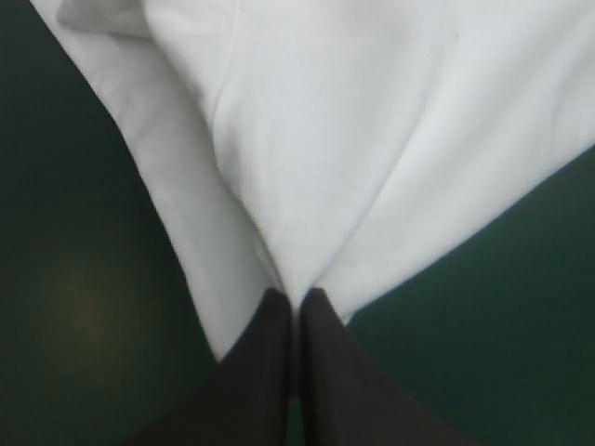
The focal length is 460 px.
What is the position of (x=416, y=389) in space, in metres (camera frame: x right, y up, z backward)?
(0.070, -0.109, -0.266)

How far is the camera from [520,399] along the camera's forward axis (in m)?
0.270

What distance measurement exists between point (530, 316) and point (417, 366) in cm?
7.1

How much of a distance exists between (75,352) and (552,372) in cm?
27.1

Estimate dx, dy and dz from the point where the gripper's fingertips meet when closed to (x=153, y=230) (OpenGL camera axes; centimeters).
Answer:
(-7.8, 1.5, -13.2)

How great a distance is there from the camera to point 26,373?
0.829ft

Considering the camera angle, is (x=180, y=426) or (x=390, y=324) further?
(x=390, y=324)

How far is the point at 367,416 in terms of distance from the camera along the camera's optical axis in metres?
0.065

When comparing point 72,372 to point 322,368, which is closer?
point 322,368

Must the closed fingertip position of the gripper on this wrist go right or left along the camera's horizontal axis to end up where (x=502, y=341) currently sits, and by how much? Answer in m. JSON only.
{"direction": "right", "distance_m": 0.119}

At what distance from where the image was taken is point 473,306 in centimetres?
26.5

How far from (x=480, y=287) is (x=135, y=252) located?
0.639 ft

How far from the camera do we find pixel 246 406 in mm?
68

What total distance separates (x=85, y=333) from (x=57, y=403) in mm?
43

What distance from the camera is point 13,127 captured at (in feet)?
0.803

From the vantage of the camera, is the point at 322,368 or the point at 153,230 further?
the point at 153,230

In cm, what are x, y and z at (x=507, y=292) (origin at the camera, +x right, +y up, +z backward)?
(12.2, -5.3, -26.6)

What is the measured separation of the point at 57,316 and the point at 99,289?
0.027 meters

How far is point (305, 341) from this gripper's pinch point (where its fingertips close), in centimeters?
2.5

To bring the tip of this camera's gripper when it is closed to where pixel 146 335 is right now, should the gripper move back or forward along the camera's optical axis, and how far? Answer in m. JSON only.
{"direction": "forward", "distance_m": 0.136}

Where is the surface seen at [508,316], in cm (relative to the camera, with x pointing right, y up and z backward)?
(12.3, -6.7, -26.7)

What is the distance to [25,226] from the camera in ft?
0.813

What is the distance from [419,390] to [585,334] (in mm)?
103

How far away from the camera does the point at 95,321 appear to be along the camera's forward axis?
253 millimetres

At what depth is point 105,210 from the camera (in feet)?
0.819
